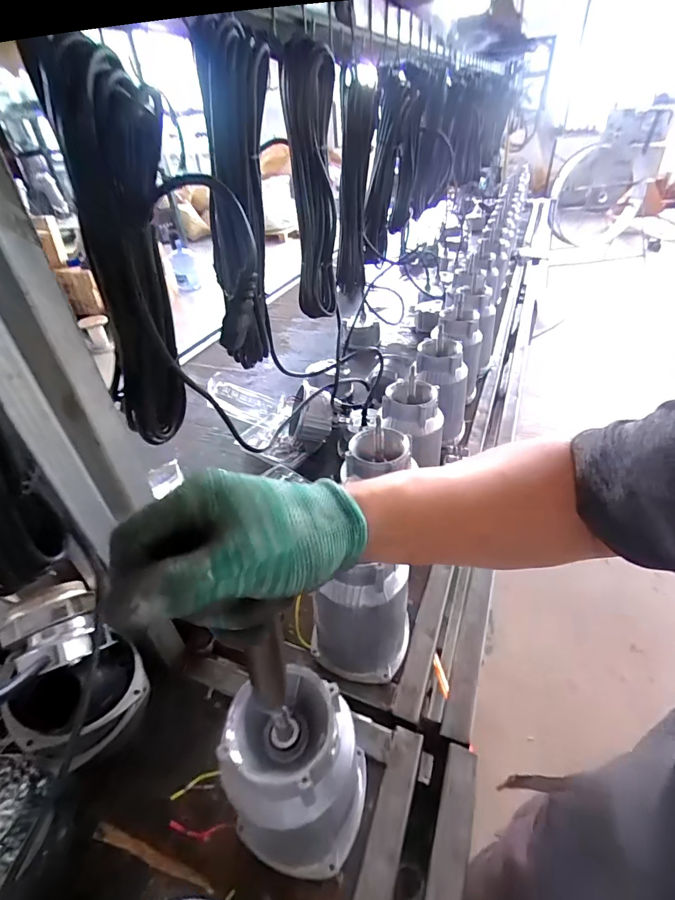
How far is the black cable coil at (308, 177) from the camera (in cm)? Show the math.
Edges: (306, 37), (310, 318)
True size ~ 42.6 cm
Size in pixels = sqrt((310 - 306)**2 + (318 - 37)**2) = 281 px
Focal length ~ 430 px
Distance = focal length * true size / size in pixels = 430 * 42.6 / 281 = 65.2 cm
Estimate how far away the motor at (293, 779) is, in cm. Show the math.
Edges: (290, 663), (290, 877)
True size ~ 20.7 cm
Size in pixels = 877 - 663 = 214 px
Distance = focal length * true size / size in pixels = 430 * 20.7 / 214 = 41.6 cm
